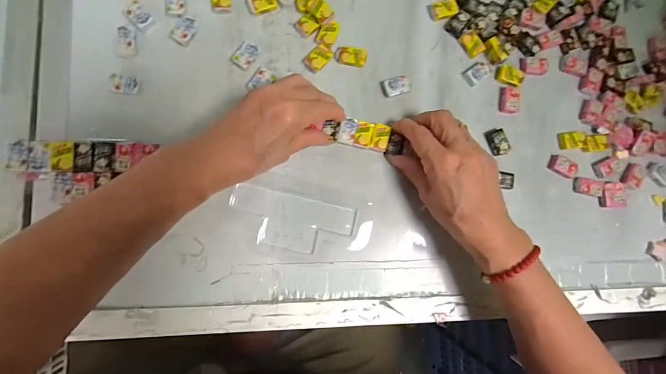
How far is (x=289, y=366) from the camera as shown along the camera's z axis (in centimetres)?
40.9

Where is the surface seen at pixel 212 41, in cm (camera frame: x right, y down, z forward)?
(-11.7, -14.2, 33.2)

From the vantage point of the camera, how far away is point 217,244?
316mm

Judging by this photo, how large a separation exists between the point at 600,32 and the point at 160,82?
18.59 inches

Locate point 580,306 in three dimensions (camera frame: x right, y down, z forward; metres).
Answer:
(0.255, 0.123, 0.350)

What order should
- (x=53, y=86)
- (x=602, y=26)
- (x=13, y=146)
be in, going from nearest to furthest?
(x=13, y=146) → (x=53, y=86) → (x=602, y=26)

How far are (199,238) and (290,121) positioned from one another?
14.5cm

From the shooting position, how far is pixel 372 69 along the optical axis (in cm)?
34.7

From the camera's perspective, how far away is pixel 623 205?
1.195 ft

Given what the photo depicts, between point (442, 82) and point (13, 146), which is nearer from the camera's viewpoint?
point (13, 146)

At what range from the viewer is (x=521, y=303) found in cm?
26.6

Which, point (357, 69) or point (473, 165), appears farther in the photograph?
point (357, 69)

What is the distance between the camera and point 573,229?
1.192ft

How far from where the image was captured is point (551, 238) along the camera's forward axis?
362 mm

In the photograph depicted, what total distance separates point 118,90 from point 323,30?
20.0 cm

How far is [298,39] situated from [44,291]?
28.7 centimetres

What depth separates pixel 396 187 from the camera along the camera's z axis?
0.34 meters

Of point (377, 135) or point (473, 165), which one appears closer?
point (473, 165)

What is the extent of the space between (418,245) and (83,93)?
0.34 m

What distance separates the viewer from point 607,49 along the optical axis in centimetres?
37.8

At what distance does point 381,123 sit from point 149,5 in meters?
0.25

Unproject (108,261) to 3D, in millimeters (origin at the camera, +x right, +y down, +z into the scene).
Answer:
(-136, 45, 206)

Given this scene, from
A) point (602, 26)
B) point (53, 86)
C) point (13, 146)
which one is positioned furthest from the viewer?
point (602, 26)
